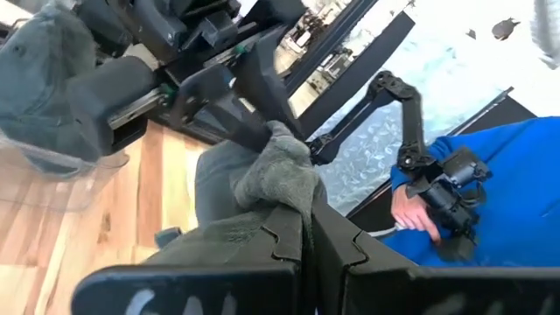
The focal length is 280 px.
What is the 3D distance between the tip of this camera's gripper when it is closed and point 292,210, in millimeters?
22

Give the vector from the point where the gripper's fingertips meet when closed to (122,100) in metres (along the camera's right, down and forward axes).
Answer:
(-0.097, -0.052, 0.044)

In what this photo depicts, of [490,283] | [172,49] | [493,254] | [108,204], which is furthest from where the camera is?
[493,254]

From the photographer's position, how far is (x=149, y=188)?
492mm

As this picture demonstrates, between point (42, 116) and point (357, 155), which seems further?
point (357, 155)

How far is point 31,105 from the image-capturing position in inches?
11.79

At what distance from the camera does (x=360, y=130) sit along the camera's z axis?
266.4cm

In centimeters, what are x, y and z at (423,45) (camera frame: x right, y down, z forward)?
(117.3, -95.0, 233.9)

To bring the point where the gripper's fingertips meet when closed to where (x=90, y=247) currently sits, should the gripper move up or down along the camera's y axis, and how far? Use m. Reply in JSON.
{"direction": "down", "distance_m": 0.094}

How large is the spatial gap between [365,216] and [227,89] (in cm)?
239.6

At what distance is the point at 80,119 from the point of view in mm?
160

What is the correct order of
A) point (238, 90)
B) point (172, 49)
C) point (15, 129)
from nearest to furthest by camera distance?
1. point (172, 49)
2. point (238, 90)
3. point (15, 129)

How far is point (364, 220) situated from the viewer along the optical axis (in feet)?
7.857

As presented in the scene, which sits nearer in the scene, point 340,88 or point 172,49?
point 172,49

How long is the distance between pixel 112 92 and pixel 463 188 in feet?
2.349

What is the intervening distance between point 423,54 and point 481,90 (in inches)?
21.26

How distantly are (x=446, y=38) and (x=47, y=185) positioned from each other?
8.848 ft

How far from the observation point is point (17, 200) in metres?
0.340

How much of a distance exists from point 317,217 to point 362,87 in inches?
105.45

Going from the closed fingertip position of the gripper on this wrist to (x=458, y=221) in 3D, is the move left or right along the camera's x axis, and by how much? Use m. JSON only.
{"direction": "right", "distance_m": 0.383}

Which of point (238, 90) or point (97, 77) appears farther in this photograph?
point (238, 90)

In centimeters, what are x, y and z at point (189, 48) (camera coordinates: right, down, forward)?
(-6.2, -7.5, 18.9)

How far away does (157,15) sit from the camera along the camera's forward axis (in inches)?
7.00

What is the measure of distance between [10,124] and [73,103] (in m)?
0.231

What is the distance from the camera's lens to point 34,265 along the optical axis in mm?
311

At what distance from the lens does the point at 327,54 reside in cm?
62.3

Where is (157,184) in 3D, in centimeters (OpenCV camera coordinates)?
(-22.7, 4.4, 51.2)
